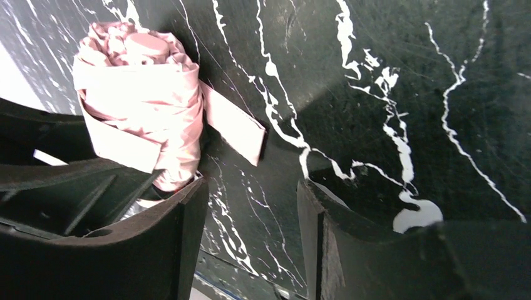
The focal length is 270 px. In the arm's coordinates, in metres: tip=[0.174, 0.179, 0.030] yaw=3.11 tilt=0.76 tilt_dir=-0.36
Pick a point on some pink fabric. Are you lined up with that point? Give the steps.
Pink fabric: pixel (137, 82)
Going straight down, the gripper lands at: (275, 166)
Gap right in the image ≈ -0.065 m
Gap up in the image ≈ 0.047 m
Image right, in the arm's axes = (cos(yaw), sin(yaw)) = (cos(3.11), sin(3.11)) = (-1.000, 0.032)
Image up, in the arm's axes = (-sin(yaw), cos(yaw)) = (-0.032, -1.000)
Move = gap right × image right + gap up × image up = -0.065 × (-1.000, 0.032) + 0.047 × (-0.032, -1.000) = (0.063, -0.049) m
New position = tip + move = (0.174, 0.179) + (0.063, -0.049) = (0.237, 0.130) m
Length of the move = √(0.063² + (-0.049)²) = 0.080 m
Lined up (within 0.02 m)? 0.080 ≥ 0.02, so no
